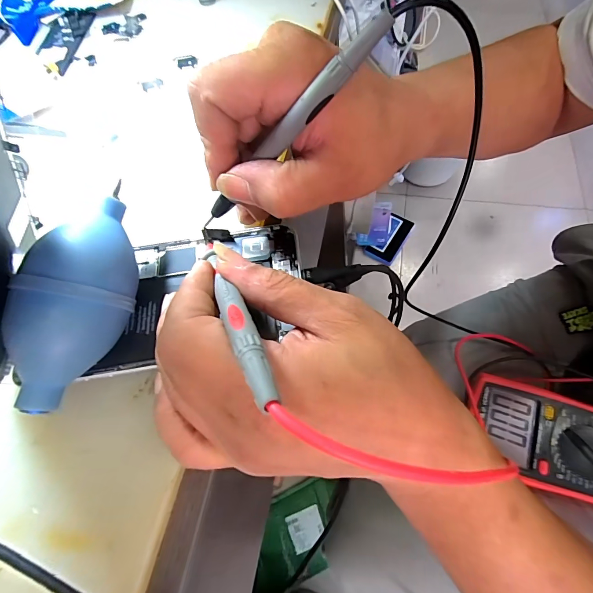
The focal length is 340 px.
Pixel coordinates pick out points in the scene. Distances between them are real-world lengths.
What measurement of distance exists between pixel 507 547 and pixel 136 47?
44.6 centimetres

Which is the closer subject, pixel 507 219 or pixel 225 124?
pixel 225 124

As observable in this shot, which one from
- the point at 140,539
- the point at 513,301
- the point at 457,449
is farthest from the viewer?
the point at 513,301

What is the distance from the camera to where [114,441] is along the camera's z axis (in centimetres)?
19.0

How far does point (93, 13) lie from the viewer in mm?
334

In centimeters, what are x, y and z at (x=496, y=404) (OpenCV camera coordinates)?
(19.9, 10.4, 32.5)

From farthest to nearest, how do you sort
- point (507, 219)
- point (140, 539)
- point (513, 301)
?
point (507, 219)
point (513, 301)
point (140, 539)

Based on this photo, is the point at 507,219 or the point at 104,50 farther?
the point at 507,219

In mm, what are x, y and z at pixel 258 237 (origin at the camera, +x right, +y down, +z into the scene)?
(-22, -38, 215)

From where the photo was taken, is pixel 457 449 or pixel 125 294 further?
pixel 125 294

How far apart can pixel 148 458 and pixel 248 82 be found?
0.18 meters

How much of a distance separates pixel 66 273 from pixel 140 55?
258 millimetres

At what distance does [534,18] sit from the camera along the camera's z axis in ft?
4.92

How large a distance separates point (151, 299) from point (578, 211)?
1322 mm

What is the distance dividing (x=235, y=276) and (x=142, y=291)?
84 mm

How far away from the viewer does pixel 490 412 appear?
32.4 centimetres

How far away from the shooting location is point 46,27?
340 mm

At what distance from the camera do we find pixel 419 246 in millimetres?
1042

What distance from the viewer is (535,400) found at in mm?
311

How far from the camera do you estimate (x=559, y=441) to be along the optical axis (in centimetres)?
29.3

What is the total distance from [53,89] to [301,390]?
0.34m

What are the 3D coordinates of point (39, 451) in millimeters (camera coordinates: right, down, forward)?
(-125, 75, 191)

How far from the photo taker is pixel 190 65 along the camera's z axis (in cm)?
29.4
